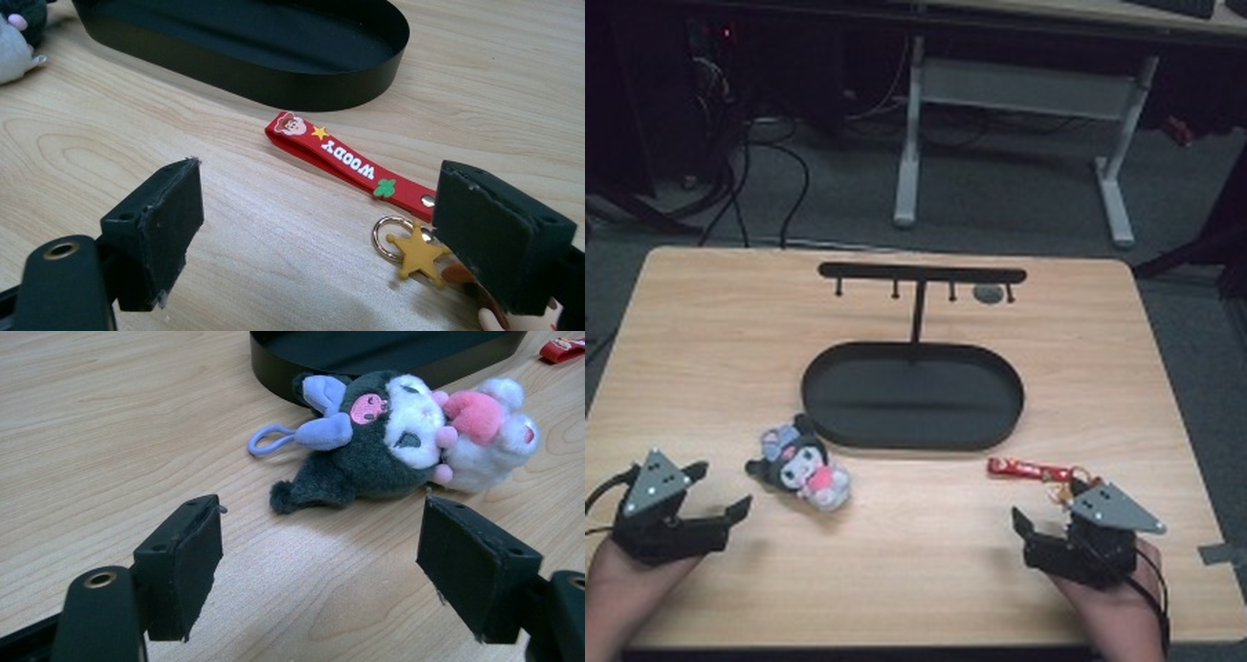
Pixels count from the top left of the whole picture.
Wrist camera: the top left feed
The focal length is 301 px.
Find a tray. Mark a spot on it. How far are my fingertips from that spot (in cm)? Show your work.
Where the fingertips would meet: at (315, 182), depth ≈ 11.2 cm
Tray: at (276, 71), depth ≈ 18.3 cm
Forward = object depth - fingertip depth = 18.3 - 11.2 = 7.1 cm
Right of the fingertips ≈ -1.8 cm
Down from the fingertips ≈ -6.4 cm
Straight-line distance = √(forward² + right² + down²) = √(7.1² + (-1.8)² + (-6.4)²) = 9.7 cm
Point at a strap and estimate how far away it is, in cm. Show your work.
Location: (348, 164)
Edges: (345, 179), (359, 152)
Apparent size = √((359 - 345)² + (179 - 152)²) = 30 px
Real size ≈ 1.7 cm
Depth = focal length × real size / apparent size = 301 × 1.7 / 30 = 17.1 cm
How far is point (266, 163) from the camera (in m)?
0.171
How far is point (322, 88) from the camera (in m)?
0.188
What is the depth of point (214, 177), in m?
0.163
